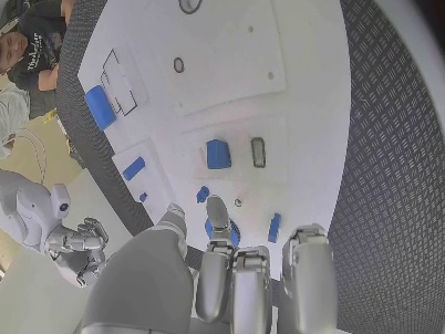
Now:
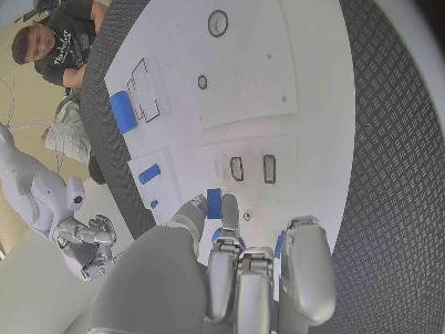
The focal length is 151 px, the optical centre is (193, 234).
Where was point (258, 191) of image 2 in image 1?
[248, 176]
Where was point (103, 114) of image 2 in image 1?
[81, 112]
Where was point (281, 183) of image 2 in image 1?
[272, 166]
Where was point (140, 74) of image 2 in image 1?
[111, 66]
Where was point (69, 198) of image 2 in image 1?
[54, 207]
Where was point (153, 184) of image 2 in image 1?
[139, 177]
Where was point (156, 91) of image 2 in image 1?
[131, 82]
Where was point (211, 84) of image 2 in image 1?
[189, 66]
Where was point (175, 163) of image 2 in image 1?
[159, 153]
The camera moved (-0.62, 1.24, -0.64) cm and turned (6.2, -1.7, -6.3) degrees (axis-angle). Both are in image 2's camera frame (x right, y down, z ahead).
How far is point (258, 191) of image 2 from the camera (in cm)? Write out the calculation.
In image 1: (248, 176)
Lens distortion: too large to triangulate
Depth by eye ≈ 15.5 cm
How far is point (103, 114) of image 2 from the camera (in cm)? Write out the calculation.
In image 1: (81, 112)
Lens distortion: too large to triangulate
Depth by eye ≈ 32.2 cm
